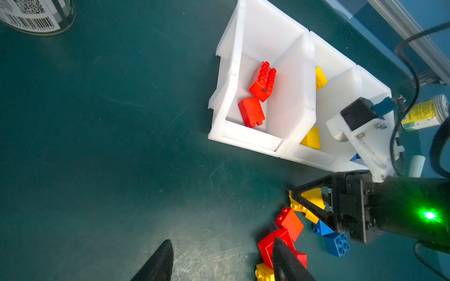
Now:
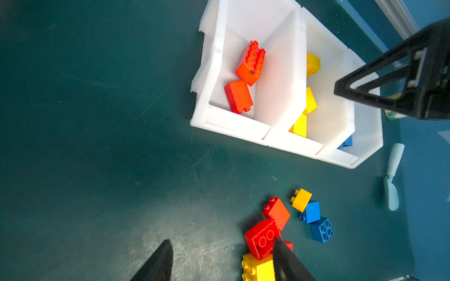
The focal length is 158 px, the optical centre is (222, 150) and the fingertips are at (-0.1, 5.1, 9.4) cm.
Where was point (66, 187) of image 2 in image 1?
[101, 192]
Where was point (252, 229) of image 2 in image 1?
[265, 238]
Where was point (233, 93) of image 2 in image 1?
[246, 108]
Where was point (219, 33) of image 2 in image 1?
[236, 59]
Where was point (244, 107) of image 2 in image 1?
[256, 121]
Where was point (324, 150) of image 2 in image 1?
[337, 161]
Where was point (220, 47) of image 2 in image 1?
[236, 71]
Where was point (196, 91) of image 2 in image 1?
[213, 108]
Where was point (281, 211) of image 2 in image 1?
[294, 222]
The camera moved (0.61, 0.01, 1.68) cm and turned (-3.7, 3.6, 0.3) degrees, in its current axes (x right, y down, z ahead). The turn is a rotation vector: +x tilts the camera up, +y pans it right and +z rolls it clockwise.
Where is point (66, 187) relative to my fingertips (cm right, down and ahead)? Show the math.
Match in image 1: (101, 192)
Lens distortion: small
Corrected for the turn = (101, 192) rotated by (3.7, -3.6, -0.3) degrees = (87, 184)
Shift in x = 87 - 66 = 21 px
Pixels from centre = 87 - 222 = -135 px
Depth = (focal length * move right - pixels from centre * move ahead) / shift = (158 * 0.61 - (-135) * 1.68) / 21 = (96.38 - (-226.8)) / 21 = 323.18 / 21 = 15.4 cm
Right of the camera ≈ -15.2 cm
Down from the camera ≈ 3.3 cm
Offset = (right, down, depth) - fingertips = (-15.2, 3.3, 15.4) - (-0.1, 5.1, 9.4) = (-15.1, -1.8, 6.0) cm
Between the fingers? no
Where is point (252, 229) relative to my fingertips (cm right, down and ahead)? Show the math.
Match in image 1: (265, 238)
Lens distortion: small
Corrected for the turn = (265, 238) rotated by (3.7, -3.6, -0.3) degrees = (254, 224)
Shift in y = 224 - 229 = -5 px, too small to triangulate
Depth ≈ 22.8 cm
Right of the camera ≈ 4.3 cm
Down from the camera ≈ 10.6 cm
Offset = (right, down, depth) - fingertips = (4.3, 10.6, 22.8) - (-0.1, 5.1, 9.4) = (4.4, 5.5, 13.4) cm
Between the fingers? no
